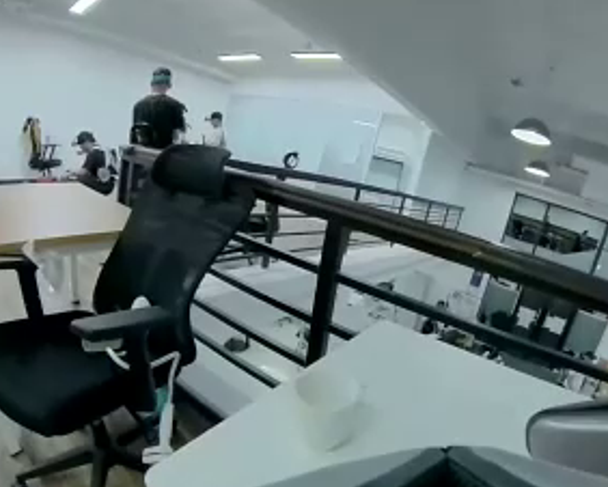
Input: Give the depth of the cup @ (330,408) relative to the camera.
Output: 35.0 cm
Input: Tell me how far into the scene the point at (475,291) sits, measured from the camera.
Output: 711.4 cm
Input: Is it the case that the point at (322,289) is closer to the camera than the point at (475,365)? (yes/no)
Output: no
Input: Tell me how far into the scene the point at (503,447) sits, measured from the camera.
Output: 35.6 cm
